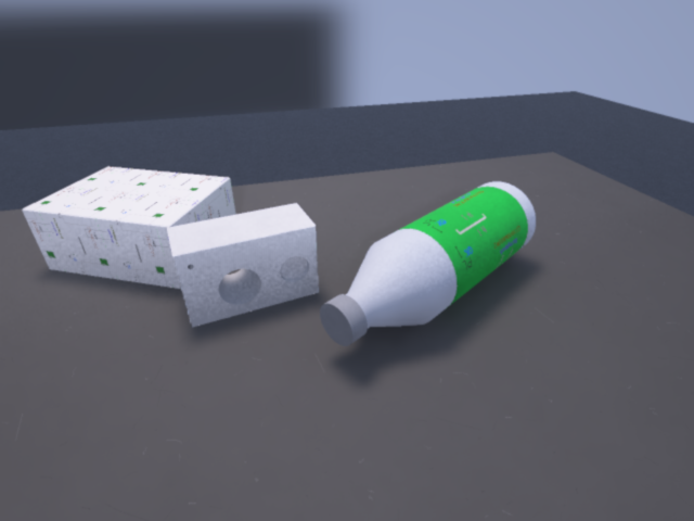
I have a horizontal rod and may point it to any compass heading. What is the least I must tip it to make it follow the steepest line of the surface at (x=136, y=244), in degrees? 90
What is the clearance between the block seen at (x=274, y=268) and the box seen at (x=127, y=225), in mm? 7
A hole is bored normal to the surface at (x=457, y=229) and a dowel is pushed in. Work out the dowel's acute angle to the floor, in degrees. 67
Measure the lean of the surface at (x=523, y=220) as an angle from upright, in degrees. 27
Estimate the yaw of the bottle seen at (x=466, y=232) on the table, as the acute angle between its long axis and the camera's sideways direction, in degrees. 45
